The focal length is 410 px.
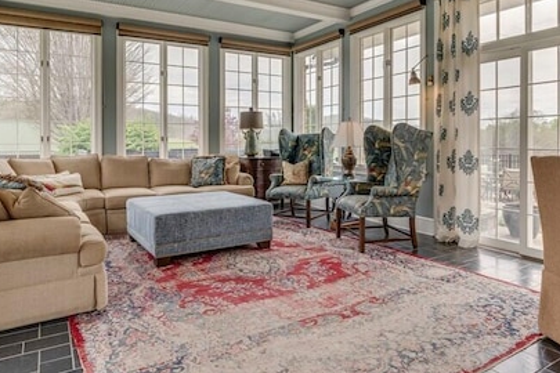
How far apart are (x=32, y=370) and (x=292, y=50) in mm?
5802

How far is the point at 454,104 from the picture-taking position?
4.00m

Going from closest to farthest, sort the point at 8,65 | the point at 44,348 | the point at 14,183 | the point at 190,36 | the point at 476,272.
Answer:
the point at 44,348 < the point at 14,183 < the point at 476,272 < the point at 8,65 < the point at 190,36

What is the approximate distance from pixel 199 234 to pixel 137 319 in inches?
45.4

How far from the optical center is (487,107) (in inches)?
155

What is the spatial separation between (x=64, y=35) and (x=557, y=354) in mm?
5847

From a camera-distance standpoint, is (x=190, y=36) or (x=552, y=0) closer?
(x=552, y=0)

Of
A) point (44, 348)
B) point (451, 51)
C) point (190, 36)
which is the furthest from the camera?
point (190, 36)

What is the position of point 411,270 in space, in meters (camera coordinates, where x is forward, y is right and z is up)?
(3.34, 1.06, -0.66)

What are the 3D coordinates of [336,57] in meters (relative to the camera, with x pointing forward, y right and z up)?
(5.88, 0.84, 1.92)

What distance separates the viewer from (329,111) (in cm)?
608

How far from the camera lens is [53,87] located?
16.9ft

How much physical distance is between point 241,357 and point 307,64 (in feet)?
17.4

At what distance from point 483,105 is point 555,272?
230cm

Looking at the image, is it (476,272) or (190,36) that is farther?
(190,36)

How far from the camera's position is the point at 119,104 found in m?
5.47

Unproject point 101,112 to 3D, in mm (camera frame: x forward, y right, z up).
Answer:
(5395, -2353, 995)

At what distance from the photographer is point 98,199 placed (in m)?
4.54

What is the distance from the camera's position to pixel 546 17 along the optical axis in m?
3.38

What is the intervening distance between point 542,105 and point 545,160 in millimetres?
1852

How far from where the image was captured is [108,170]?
16.9 ft

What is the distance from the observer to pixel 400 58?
4801mm

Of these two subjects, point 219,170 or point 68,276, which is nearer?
point 68,276
